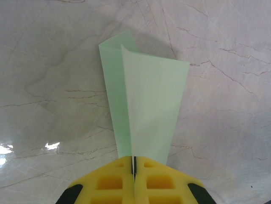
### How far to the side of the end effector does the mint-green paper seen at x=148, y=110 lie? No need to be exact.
right 1 cm

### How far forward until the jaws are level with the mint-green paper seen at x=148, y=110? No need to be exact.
5 cm

